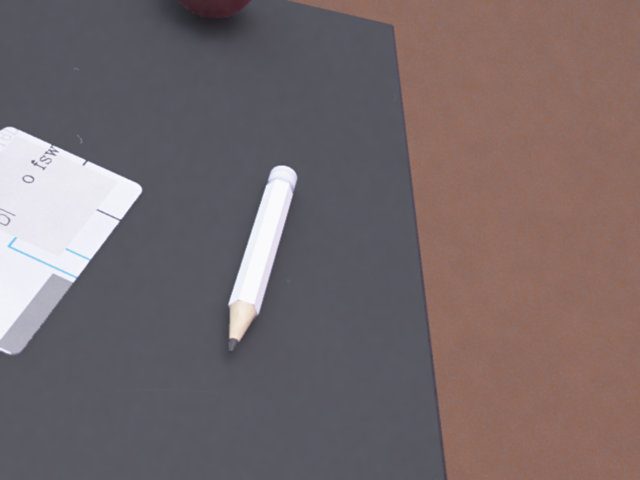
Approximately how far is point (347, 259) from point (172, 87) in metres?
0.103

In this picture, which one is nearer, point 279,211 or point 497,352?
point 279,211

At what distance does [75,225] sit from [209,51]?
0.120 m

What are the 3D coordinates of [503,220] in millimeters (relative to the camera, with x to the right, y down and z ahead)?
(288, -31, 1623)

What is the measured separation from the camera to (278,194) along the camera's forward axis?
0.368 metres

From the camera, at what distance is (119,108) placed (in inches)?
15.35

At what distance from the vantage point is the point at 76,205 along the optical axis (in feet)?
1.144

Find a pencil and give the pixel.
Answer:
(260,252)

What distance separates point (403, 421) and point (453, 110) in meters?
1.507

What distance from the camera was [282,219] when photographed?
363mm

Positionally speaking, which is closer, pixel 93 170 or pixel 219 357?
pixel 219 357

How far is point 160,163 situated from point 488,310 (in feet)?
3.761

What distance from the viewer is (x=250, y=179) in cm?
38.3

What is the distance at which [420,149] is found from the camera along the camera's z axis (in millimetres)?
1690

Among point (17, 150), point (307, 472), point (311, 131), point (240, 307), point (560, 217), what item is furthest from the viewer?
point (560, 217)

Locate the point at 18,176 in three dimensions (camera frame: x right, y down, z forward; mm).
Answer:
(-102, -22, 351)

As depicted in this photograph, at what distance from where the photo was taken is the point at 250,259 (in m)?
0.342

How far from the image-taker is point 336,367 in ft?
1.092
